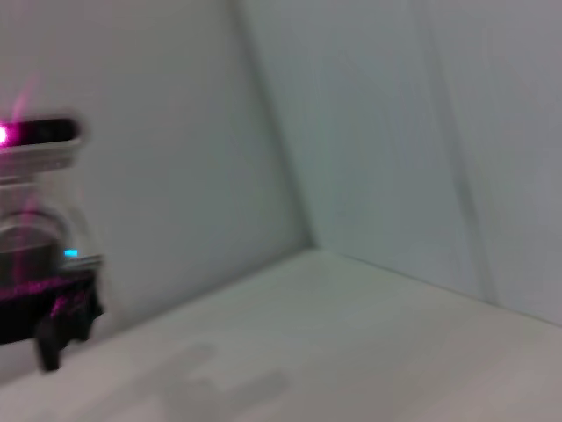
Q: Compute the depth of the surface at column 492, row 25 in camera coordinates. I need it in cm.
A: Approx. 46.8 centimeters
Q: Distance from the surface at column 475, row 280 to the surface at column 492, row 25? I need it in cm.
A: Approx. 29.1 centimeters
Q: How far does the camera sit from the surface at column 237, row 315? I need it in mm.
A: Approx. 774 millimeters
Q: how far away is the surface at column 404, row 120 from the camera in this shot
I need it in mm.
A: Approx. 615 millimeters
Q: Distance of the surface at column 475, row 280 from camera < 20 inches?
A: Nope
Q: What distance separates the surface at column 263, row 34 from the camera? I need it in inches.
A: Approx. 32.0 inches
